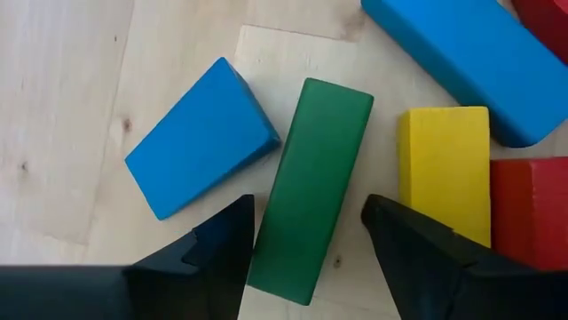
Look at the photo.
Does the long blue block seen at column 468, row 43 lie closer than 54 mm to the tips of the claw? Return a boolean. False
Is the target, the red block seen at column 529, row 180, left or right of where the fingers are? Going by the photo, right.
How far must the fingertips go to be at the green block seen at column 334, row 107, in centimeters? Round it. The gap is 4 cm.
